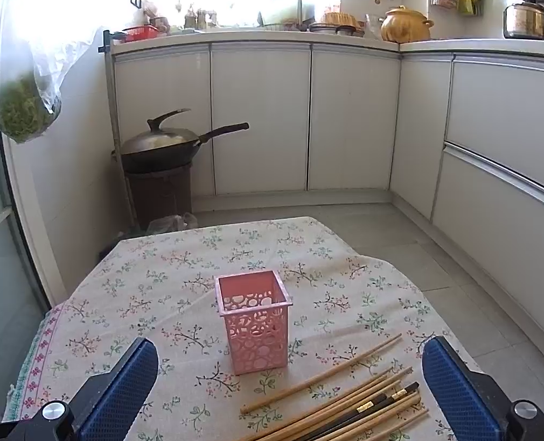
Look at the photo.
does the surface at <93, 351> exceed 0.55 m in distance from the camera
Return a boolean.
False
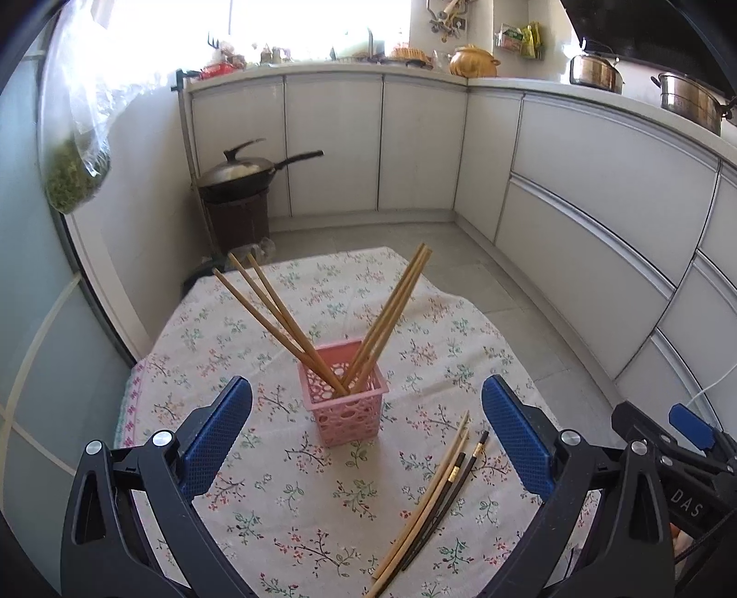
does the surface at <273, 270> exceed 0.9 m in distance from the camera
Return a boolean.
False
